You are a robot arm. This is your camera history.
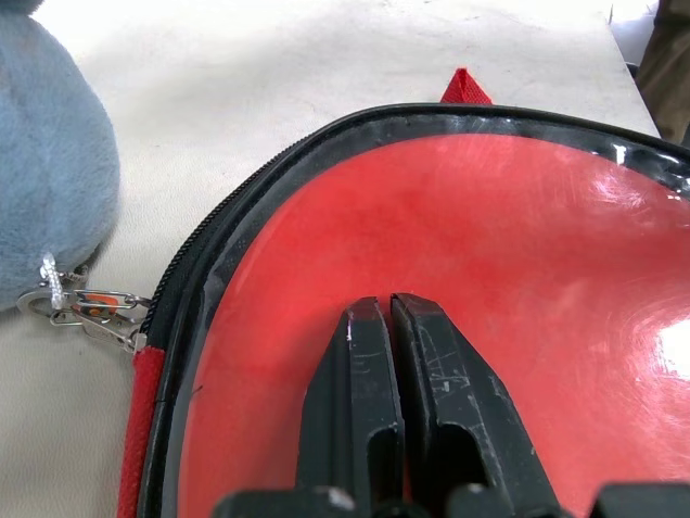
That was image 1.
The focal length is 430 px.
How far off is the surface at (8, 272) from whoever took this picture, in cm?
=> 9.7 cm
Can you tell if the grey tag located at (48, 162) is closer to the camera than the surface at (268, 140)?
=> yes
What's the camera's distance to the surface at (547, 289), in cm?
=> 11.8 cm
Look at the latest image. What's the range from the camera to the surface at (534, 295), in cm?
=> 11.6 cm
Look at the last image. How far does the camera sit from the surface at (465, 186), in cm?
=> 13.7 cm
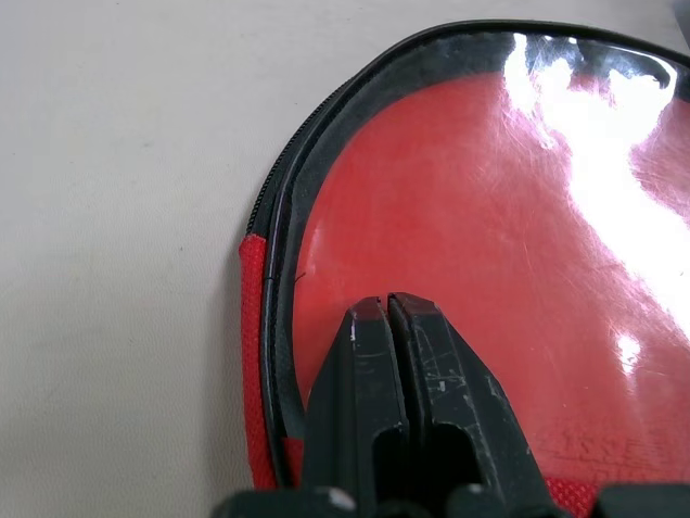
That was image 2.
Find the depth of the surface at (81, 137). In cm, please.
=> 13.4 cm
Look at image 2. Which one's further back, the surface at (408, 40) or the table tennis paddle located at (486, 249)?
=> the surface at (408, 40)
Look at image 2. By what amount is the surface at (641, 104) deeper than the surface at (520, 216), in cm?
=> 2.6 cm
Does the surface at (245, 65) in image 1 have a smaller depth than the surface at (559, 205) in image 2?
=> no
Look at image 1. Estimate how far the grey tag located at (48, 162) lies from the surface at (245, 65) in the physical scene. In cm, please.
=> 12.0 cm
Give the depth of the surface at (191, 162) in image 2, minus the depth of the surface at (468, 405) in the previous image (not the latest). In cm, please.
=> 7.0 cm
